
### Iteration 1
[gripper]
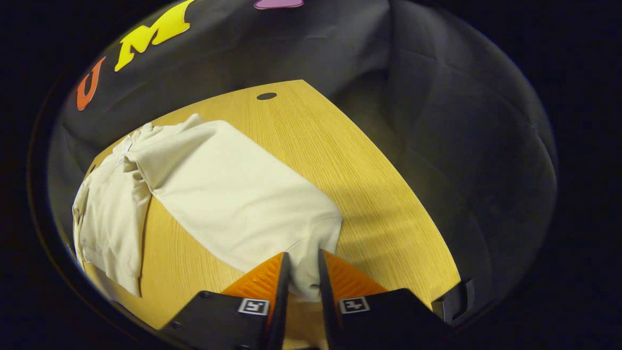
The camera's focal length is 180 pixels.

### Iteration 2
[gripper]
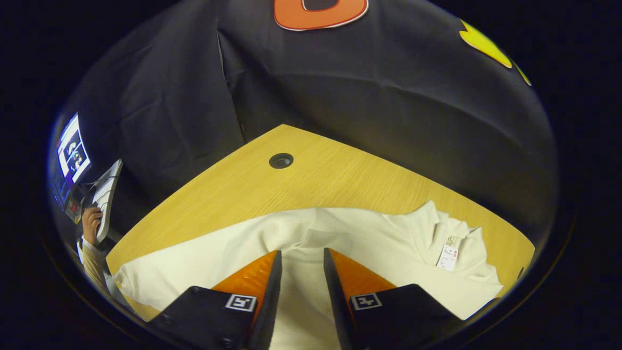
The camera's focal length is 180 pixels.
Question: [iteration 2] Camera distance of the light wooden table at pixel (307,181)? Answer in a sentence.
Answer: The photo places the light wooden table at pixel (307,181) at a depth of 0.336 meters.

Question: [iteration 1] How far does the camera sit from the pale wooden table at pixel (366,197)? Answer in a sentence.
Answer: From where the picture was taken, the pale wooden table at pixel (366,197) is about 0.184 meters away.

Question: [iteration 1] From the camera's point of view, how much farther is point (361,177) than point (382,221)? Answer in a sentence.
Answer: The additional distance from the camera to point (361,177), beyond point (382,221), is 0.039 meters.

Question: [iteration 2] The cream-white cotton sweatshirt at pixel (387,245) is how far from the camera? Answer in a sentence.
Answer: The cream-white cotton sweatshirt at pixel (387,245) appears at a camera distance of 0.212 meters.

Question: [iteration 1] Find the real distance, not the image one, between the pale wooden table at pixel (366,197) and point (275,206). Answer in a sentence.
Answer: The straight-line distance between the pale wooden table at pixel (366,197) and point (275,206) is 0.100 meters.

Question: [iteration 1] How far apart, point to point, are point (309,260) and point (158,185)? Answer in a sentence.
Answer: The direct distance between point (309,260) and point (158,185) works out to 0.252 meters.

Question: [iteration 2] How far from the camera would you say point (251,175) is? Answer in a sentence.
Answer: Point (251,175) has a depth from the camera of 0.361 meters.

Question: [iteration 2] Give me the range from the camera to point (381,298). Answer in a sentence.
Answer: Point (381,298) lies at roughly 0.060 meters from the camera.

